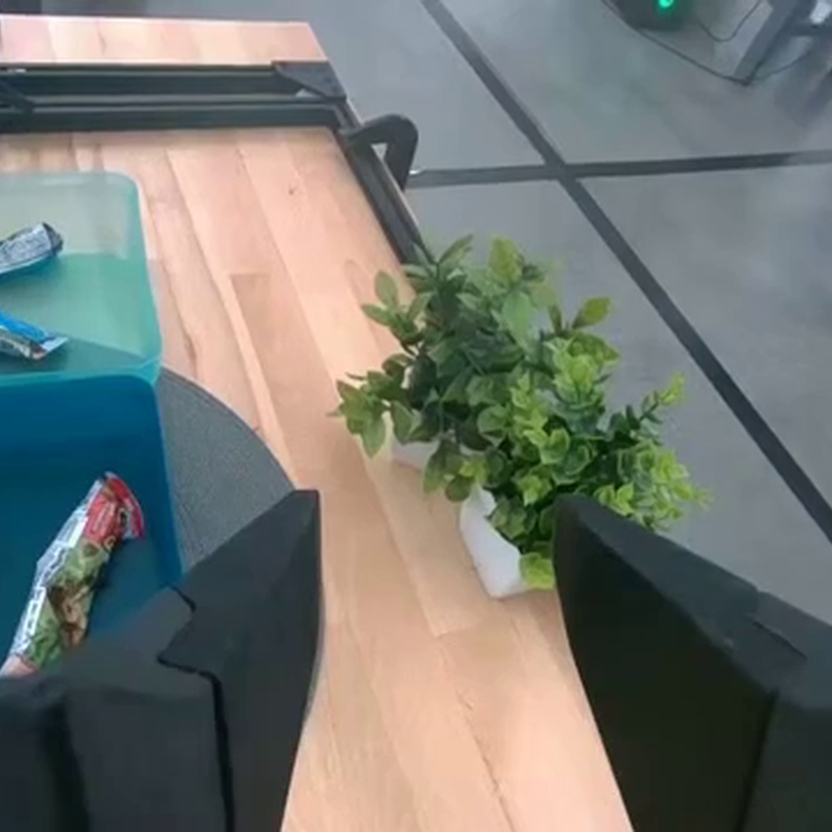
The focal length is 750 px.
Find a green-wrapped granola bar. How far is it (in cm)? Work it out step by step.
Location: (102, 523)
Edge pixels: (37, 563), (93, 595)
Apparent span = sqrt((93 - 37)**2 + (595 - 563)**2) = 64 px
Actual span ~ 3.4 cm
Depth = focal length * actual span / apparent span = 750 * 3.4 / 64 = 39.8 cm
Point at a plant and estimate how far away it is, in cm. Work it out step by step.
Location: (488, 389)
Edge pixels: (374, 283), (668, 522)
Apparent span = sqrt((668 - 374)**2 + (522 - 283)**2) = 379 px
Actual span ~ 21.5 cm
Depth = focal length * actual span / apparent span = 750 * 21.5 / 379 = 42.5 cm
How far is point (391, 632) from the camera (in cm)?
44.6
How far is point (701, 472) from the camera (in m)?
1.740
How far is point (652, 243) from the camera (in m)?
2.258
